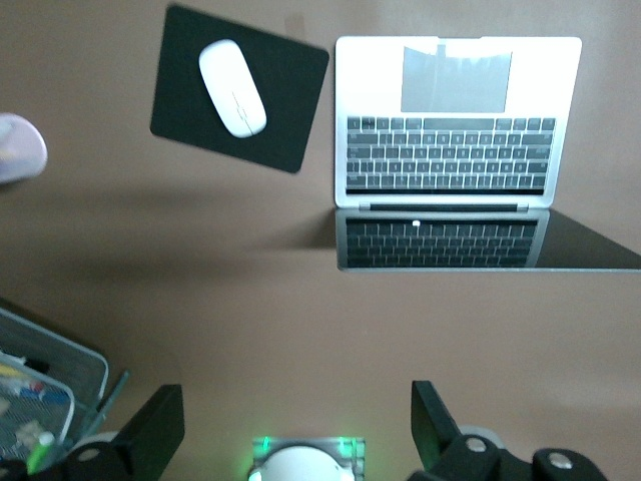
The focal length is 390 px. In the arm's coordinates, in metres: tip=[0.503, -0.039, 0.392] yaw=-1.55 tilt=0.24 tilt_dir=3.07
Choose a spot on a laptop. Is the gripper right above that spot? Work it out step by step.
Laptop: at (457, 119)
Where the gripper would land: (321, 198)
Gap right in the image ≈ 0.178 m
Gap up in the image ≈ 0.101 m
Image right, in the arm's axes = (cos(yaw), sin(yaw)) = (cos(-1.55), sin(-1.55)) = (0.021, -1.000)
Image up, in the arm's axes = (-sin(yaw), cos(yaw)) = (1.000, 0.021)
Move = gap right · image right + gap up · image up = 0.178 · (0.021, -1.000) + 0.101 · (1.000, 0.021) = (0.105, -0.176) m
Target = tip + move = (0.503, -0.039) + (0.105, -0.176) = (0.608, -0.215) m
Length of the move = √(0.105² + (-0.176)²) = 0.205 m
Lined up (within 0.02 m)? 0.205 ≥ 0.02, so no
